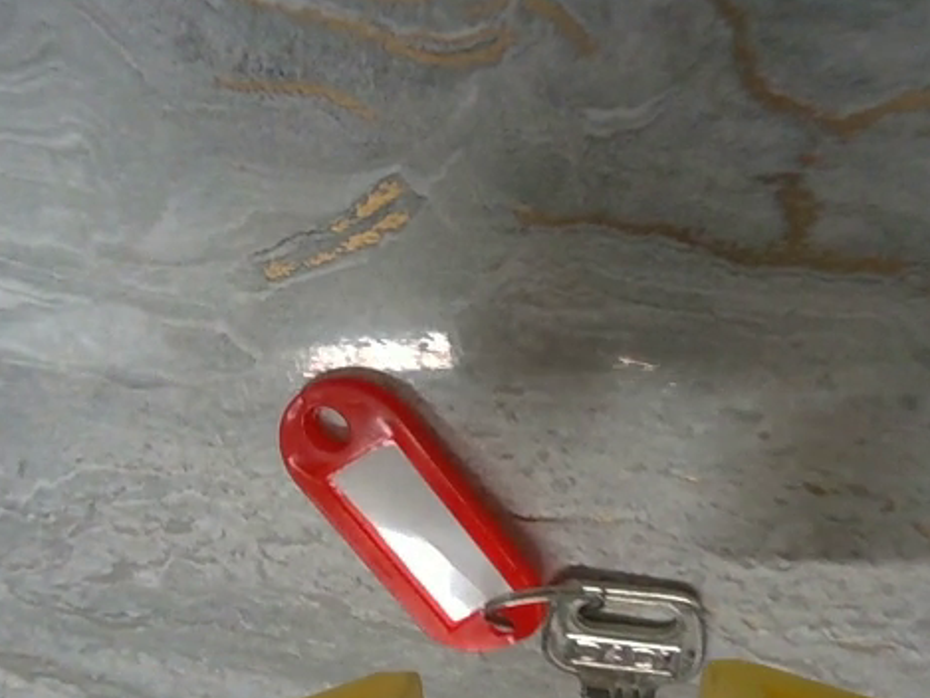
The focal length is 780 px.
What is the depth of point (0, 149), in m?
0.094
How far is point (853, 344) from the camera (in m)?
0.088
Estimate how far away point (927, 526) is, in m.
0.099
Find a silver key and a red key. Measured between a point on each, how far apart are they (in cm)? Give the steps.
Silver key: pixel (625, 633), depth ≈ 11.7 cm
Red key: pixel (375, 468), depth ≈ 10.6 cm
Difference in the image plane ≈ 4.4 cm
Depth difference = 11.7 - 10.6 = 1.1 cm
Total distance = √(difference in the image plane² + depth difference²) = √(4.4² + 1.1²) = 4.5 cm
